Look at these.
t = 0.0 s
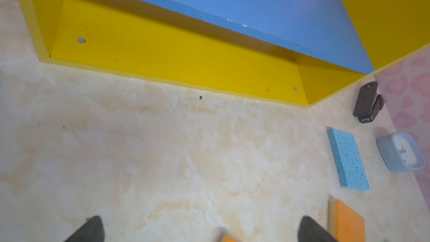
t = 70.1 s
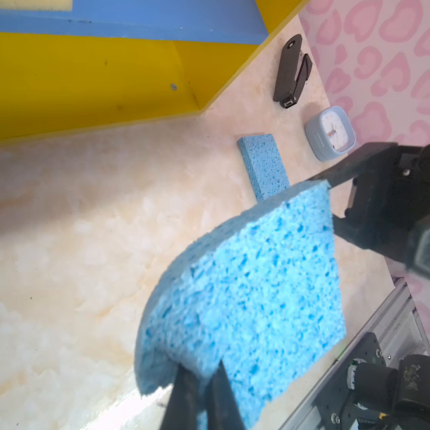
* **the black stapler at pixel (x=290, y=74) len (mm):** 145
